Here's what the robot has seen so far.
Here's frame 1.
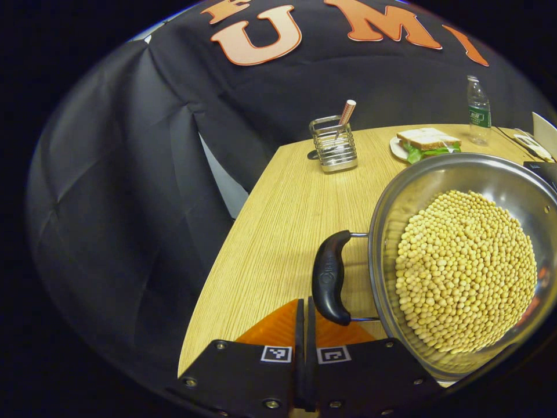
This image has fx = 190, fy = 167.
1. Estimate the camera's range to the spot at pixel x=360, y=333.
Measured from the camera, the spot at pixel x=360, y=333 is 74 mm away.
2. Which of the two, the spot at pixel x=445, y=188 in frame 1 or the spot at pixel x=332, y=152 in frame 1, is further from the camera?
Between the spot at pixel x=445, y=188 in frame 1 and the spot at pixel x=332, y=152 in frame 1, the object deeper in the scene is the spot at pixel x=332, y=152 in frame 1.
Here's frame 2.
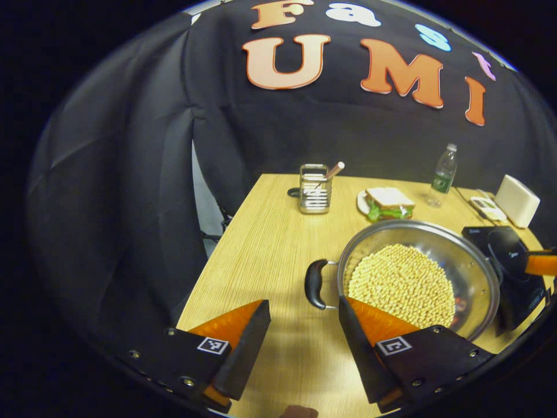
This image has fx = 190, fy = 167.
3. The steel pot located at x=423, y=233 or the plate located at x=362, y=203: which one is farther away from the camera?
Of the steel pot located at x=423, y=233 and the plate located at x=362, y=203, the one farther from the camera is the plate.
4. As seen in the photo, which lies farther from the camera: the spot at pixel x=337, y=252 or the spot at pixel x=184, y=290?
For the spot at pixel x=337, y=252 versus the spot at pixel x=184, y=290, the deeper object is the spot at pixel x=184, y=290.
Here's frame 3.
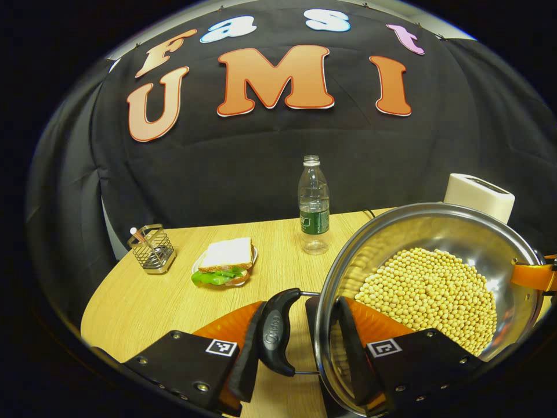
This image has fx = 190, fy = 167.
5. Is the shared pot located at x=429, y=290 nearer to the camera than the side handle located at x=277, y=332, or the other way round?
Depth-wise, of the side handle located at x=277, y=332 and the shared pot located at x=429, y=290, the nearer is the side handle.
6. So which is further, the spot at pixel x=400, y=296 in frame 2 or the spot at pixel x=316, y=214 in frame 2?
Of the spot at pixel x=400, y=296 in frame 2 and the spot at pixel x=316, y=214 in frame 2, the one farther from the camera is the spot at pixel x=316, y=214 in frame 2.
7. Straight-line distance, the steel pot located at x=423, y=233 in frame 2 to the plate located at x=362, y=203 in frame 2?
The Euclidean distance from the steel pot located at x=423, y=233 in frame 2 to the plate located at x=362, y=203 in frame 2 measures 175 mm.
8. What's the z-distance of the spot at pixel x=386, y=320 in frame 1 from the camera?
Looking through the camera, the spot at pixel x=386, y=320 in frame 1 is about 73 mm away.
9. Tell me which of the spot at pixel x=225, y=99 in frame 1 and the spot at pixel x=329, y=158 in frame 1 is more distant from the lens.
Measured from the camera, the farther of the spot at pixel x=225, y=99 in frame 1 and the spot at pixel x=329, y=158 in frame 1 is the spot at pixel x=225, y=99 in frame 1.
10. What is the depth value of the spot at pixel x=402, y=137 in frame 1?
The range from the camera to the spot at pixel x=402, y=137 in frame 1 is 254 mm.
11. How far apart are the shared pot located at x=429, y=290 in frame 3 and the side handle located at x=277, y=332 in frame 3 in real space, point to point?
Between the shared pot located at x=429, y=290 in frame 3 and the side handle located at x=277, y=332 in frame 3, the distance is 152 mm.
